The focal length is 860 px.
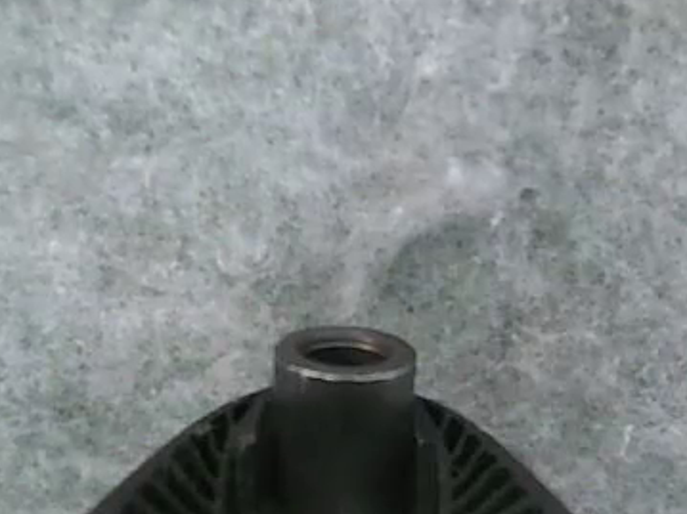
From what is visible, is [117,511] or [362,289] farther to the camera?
[362,289]

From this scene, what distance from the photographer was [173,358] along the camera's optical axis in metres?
0.134

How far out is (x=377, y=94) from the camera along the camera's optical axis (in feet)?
0.445

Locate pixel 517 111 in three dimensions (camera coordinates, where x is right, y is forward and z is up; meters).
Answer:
(0.028, 0.136, 0.023)

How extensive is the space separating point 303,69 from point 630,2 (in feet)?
0.176

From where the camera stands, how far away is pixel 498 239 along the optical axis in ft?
0.445

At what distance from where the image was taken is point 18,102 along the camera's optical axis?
13.4 cm

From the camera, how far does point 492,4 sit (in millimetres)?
137

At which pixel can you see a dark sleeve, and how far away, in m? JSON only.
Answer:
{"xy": [339, 480], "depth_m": 0.110}

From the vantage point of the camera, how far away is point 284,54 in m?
0.135

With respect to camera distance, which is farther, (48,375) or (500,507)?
(48,375)

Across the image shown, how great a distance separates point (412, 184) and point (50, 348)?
0.061 meters

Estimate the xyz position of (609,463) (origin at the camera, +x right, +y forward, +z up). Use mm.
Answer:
(43, 135, -33)

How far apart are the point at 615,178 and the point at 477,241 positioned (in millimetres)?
25

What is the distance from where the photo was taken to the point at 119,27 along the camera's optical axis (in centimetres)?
13.5

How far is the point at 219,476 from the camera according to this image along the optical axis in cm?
10.6

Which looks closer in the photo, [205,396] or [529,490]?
[529,490]

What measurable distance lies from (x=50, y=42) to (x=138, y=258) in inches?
1.37
